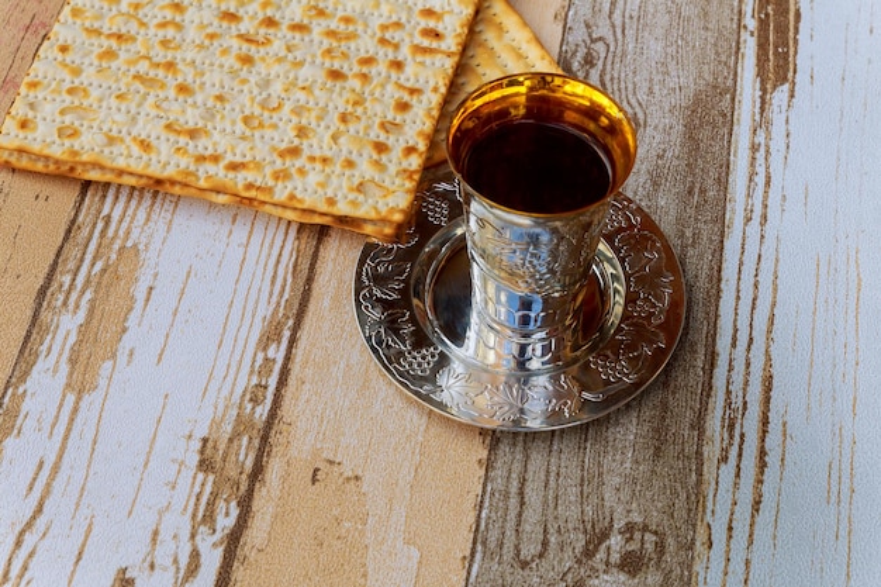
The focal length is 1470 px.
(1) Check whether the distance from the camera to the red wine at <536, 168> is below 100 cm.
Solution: yes
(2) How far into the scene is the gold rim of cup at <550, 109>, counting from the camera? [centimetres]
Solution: 56.7
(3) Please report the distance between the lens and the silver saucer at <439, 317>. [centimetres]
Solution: 60.3
